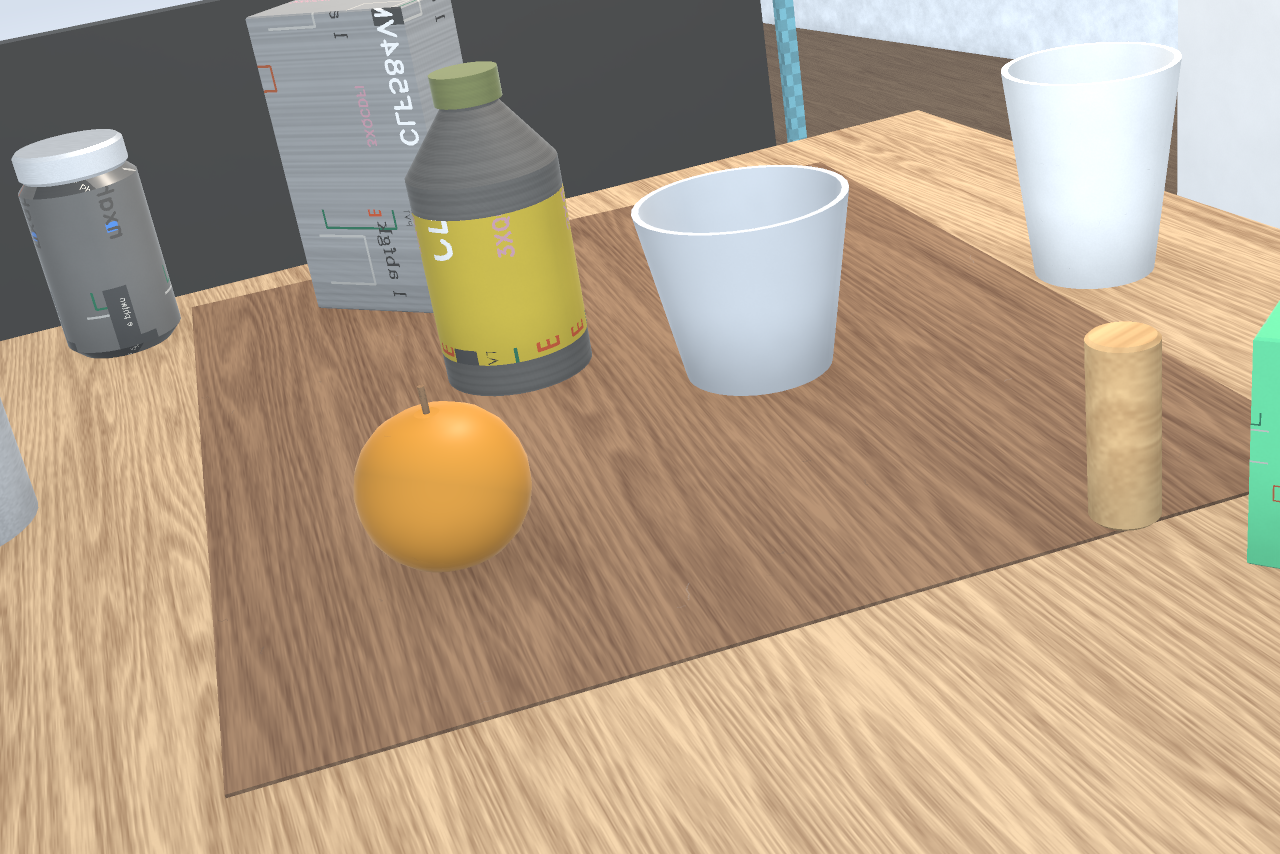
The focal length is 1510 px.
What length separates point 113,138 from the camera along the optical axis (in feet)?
2.531

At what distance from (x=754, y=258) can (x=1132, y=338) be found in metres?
0.169

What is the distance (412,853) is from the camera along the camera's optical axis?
0.405 m

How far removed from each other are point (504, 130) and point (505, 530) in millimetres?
203

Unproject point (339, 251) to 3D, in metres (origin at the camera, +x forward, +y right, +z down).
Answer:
(0.795, -0.158, -0.092)

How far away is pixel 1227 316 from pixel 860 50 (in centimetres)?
436.5

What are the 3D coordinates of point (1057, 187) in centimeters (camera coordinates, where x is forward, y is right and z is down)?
(66.9, 18.5, -10.6)

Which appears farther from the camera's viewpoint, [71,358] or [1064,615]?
[71,358]

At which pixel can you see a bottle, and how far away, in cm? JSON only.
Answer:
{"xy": [495, 241], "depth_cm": 64.3}

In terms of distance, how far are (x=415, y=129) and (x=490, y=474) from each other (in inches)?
11.23

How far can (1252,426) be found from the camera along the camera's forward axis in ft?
1.466

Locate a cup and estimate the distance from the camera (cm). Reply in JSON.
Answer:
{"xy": [1093, 156], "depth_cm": 65.4}

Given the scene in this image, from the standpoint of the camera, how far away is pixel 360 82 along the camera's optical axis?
2.426 feet

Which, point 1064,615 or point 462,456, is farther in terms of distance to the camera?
point 462,456

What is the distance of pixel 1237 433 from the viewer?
54.4 centimetres

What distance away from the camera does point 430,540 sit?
50.8cm

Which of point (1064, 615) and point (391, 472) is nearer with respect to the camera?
point (1064, 615)

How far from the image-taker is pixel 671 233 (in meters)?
0.601

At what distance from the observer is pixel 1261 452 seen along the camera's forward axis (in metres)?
0.449
